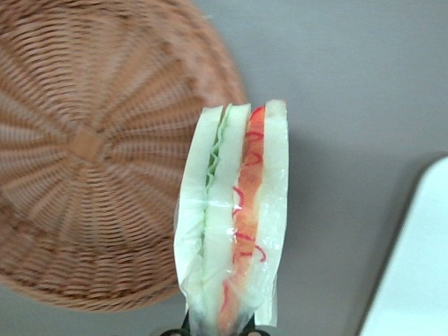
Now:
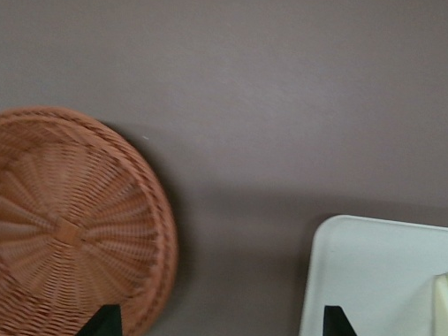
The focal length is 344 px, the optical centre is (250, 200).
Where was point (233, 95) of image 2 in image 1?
out of view
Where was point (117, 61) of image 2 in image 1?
out of view
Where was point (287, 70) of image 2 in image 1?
out of view
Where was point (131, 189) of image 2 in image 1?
[181, 92]
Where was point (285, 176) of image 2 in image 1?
[397, 95]
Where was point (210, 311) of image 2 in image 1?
hidden
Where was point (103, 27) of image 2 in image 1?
out of view
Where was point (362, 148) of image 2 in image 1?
out of view
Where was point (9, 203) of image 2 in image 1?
out of view
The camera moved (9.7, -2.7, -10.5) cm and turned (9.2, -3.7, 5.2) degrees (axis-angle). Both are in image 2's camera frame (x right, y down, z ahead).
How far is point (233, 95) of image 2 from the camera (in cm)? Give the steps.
Match in image 1: out of view, so can't triangulate
Estimated depth ≈ 39.0 cm
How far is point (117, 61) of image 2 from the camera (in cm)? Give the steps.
Match in image 1: out of view, so can't triangulate
Estimated depth ≈ 39.5 cm
